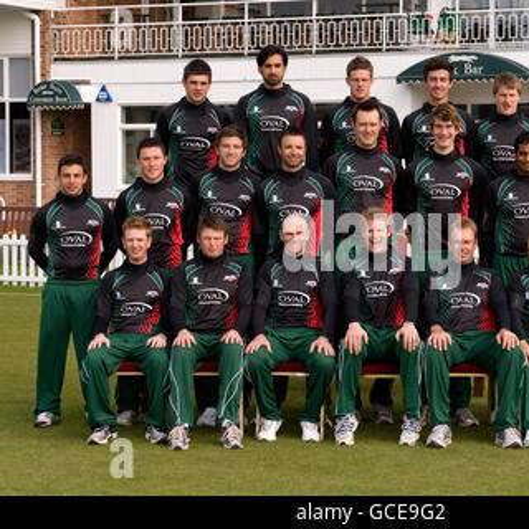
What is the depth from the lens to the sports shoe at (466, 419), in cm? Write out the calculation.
Edge pixels: (453, 419), (478, 419)
True size across the view ≈ 18.6 cm
Apparent size = 478 − 453 = 25 px
Focal length ≈ 2390 px
Depth = focal length × true size ÷ apparent size = 2390 × 18.6 ÷ 25 = 1778.2 cm
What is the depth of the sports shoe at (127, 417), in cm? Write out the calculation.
Edge pixels: (116, 418), (138, 418)
True size across the view ≈ 17.0 cm
Apparent size = 138 − 116 = 22 px
Depth = focal length × true size ÷ apparent size = 2390 × 17.0 ÷ 22 = 1846.8 cm
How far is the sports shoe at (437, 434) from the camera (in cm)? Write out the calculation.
Edge pixels: (426, 440), (452, 440)
True size across the view ≈ 18.0 cm
Apparent size = 452 − 426 = 26 px
Depth = focal length × true size ÷ apparent size = 2390 × 18.0 ÷ 26 = 1654.6 cm
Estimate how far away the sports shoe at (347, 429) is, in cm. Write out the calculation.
Edge pixels: (347, 413), (347, 445)
True size across the view ≈ 22.1 cm
Apparent size = 445 − 413 = 32 px
Depth = focal length × true size ÷ apparent size = 2390 × 22.1 ÷ 32 = 1650.6 cm
